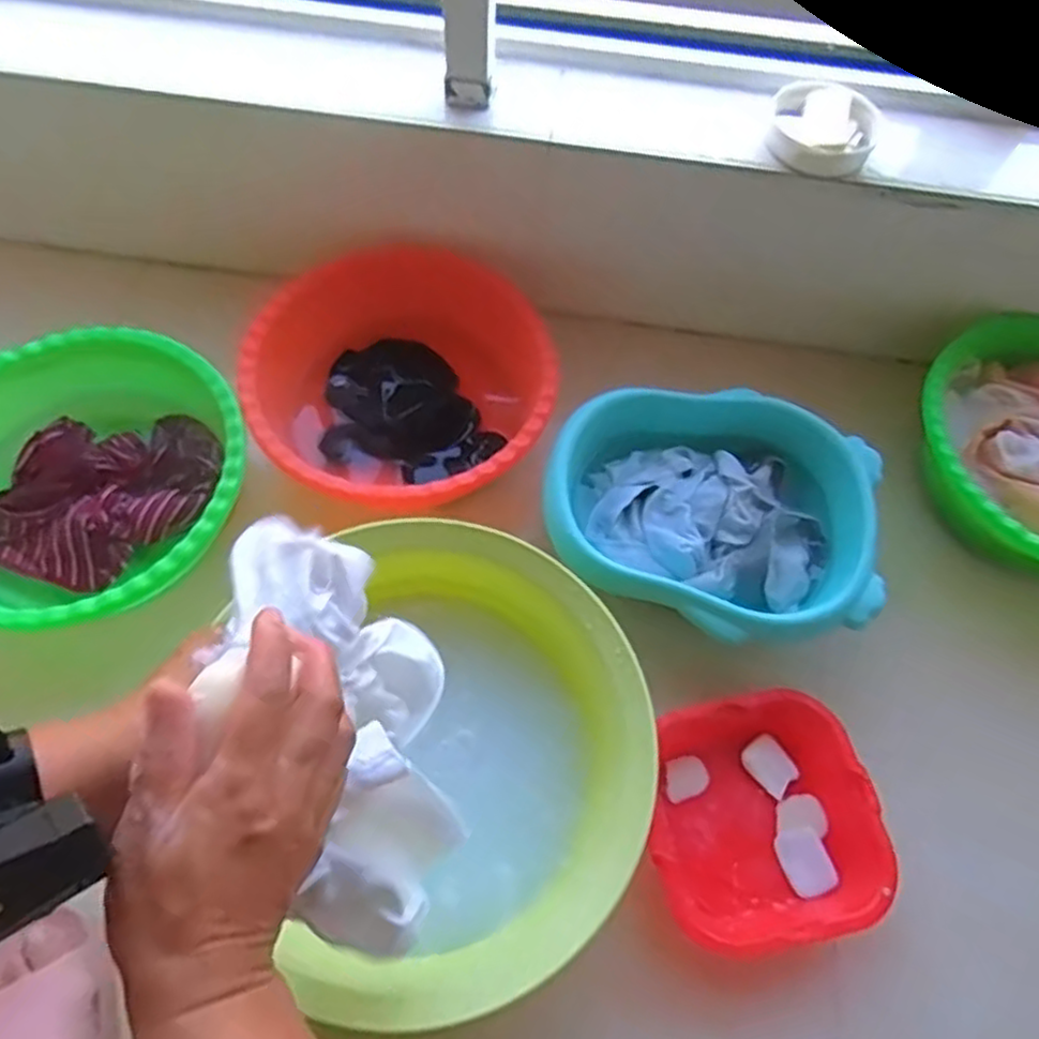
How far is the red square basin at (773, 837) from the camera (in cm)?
62.7
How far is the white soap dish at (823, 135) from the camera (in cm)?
71.4
